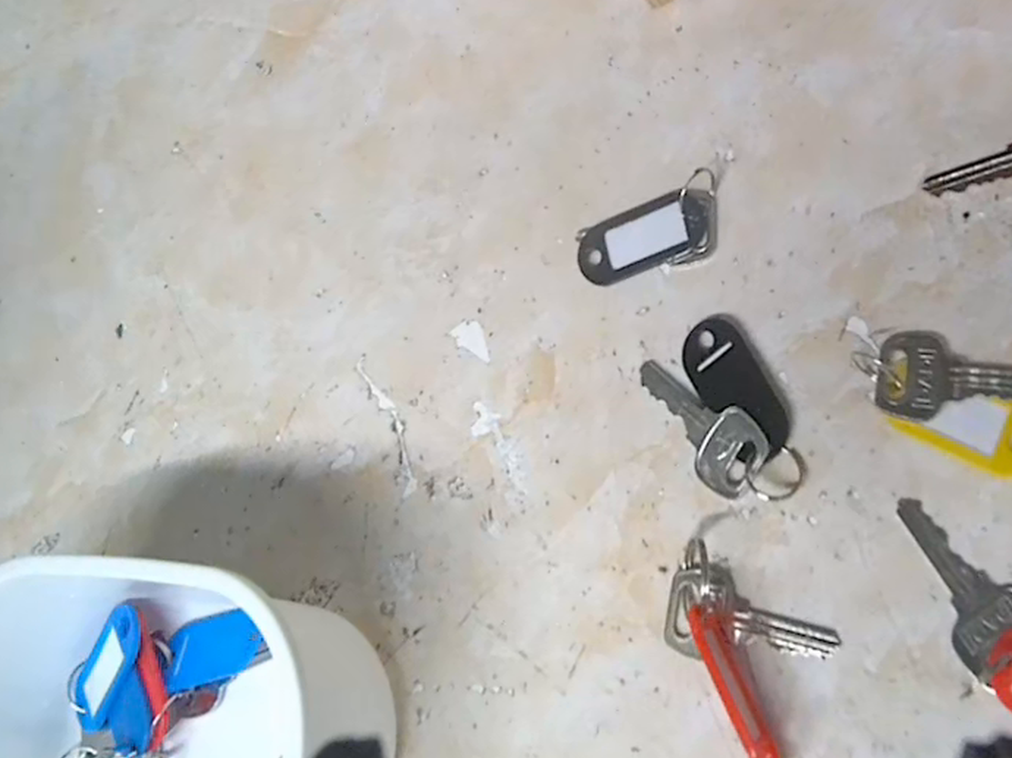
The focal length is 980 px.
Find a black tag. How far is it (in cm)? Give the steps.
Location: (728, 373)
Endpoints: (697, 325), (775, 451)
Size in the image = sqrt((775 - 697)^2 + (451 - 325)^2) = 148 px
Physical size ≈ 4.6 cm
Depth = focal length * physical size / size in the image = 980 * 4.6 / 148 = 30.5 cm
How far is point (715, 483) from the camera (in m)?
0.31
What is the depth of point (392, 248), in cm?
38.9
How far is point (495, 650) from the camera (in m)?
0.32
